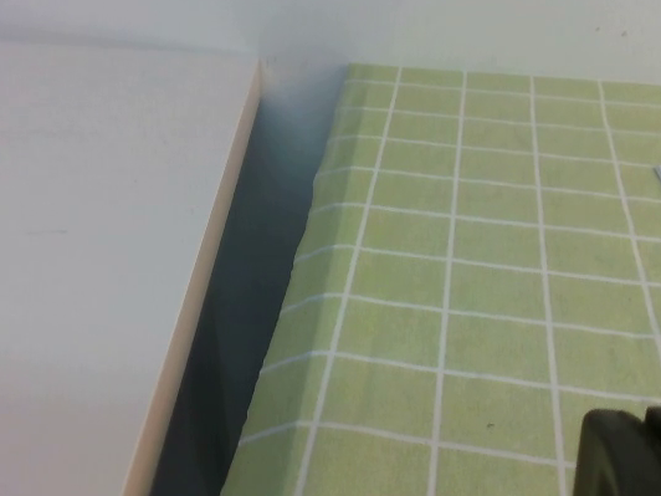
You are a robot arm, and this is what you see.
1. Which lies at a shorter distance from the camera: the white board seen at (72, 276) or the surface at (100, 418)? Format: JSON
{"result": "surface at (100, 418)"}
2. Tell me the distance from the viewpoint to the surface at (201, 440). Use cm. No need to be exact. Format: JSON
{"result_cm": 80}
3. What's the camera depth reading for the surface at (208, 19)? Use cm. No need to be exact. Format: JSON
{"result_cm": 58}
